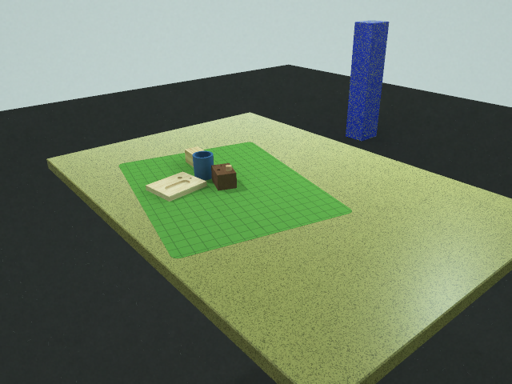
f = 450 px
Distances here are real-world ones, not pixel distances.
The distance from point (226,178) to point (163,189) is 0.140 m.
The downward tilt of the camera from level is 26°.
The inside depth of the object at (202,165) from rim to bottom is 0.055 m.
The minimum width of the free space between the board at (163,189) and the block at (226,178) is 0.019 m.
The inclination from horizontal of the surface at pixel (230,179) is 90°.
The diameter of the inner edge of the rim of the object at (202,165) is 0.040 m.
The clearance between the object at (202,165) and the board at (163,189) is 0.009 m.
